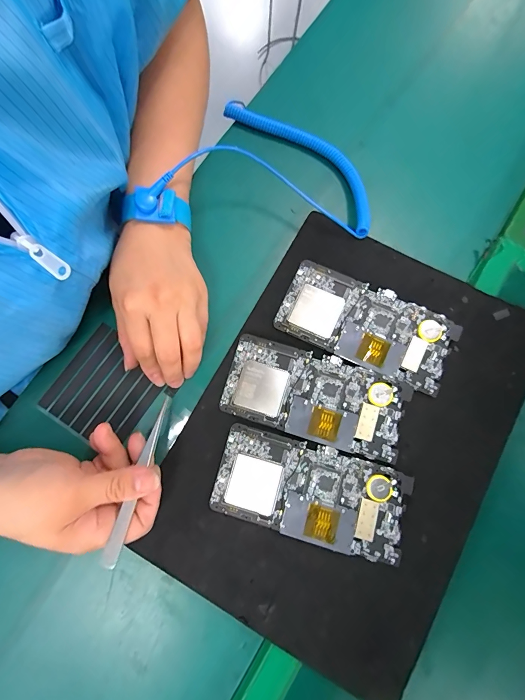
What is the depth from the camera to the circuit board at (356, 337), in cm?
30.0
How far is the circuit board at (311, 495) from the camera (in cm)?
27.3
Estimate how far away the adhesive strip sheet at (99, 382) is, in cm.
30.5
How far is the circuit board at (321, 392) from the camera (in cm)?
28.7
